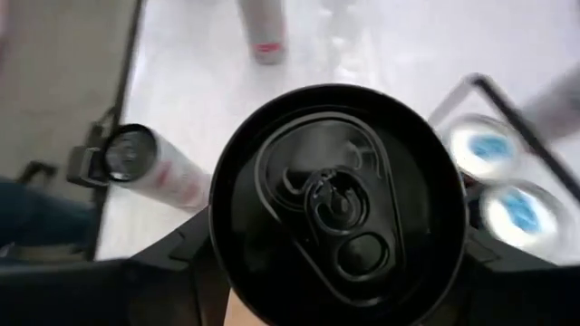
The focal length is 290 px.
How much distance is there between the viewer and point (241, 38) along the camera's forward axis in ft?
1.57

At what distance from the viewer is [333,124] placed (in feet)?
0.26

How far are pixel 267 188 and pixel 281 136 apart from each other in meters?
0.01

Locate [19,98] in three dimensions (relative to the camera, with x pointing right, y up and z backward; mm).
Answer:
(-1332, 313, -1455)

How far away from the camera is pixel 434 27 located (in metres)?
0.46

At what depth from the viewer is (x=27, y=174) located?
125.1 cm

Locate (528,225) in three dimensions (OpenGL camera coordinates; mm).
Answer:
(160, -42, -196)

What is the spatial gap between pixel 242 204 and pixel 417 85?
42.4 centimetres

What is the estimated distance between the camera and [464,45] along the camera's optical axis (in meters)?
0.45

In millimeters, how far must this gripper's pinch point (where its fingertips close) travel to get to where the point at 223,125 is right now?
345

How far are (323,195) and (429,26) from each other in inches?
19.55

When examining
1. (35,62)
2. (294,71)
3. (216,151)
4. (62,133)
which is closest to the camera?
(216,151)

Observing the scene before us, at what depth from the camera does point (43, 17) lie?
162.6 cm

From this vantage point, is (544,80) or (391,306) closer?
(391,306)

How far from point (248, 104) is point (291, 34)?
139 mm

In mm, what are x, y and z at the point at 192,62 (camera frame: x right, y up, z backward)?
(-153, 158, -469)

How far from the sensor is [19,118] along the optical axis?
141.5 centimetres

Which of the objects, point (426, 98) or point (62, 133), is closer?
point (426, 98)

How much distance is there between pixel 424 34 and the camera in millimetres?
460

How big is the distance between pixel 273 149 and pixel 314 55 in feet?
1.36

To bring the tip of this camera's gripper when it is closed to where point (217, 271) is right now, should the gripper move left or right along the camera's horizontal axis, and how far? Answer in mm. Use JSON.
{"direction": "left", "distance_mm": 26}

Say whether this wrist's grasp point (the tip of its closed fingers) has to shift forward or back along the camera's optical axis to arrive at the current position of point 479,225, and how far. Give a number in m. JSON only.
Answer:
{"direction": "forward", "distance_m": 0.095}

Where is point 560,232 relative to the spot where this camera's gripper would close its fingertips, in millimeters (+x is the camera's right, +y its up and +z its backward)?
(168, -28, -84)

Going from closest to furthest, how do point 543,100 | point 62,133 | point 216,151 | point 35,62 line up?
1. point 543,100
2. point 216,151
3. point 62,133
4. point 35,62

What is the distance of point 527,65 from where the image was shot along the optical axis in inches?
17.02

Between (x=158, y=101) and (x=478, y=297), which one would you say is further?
(x=158, y=101)
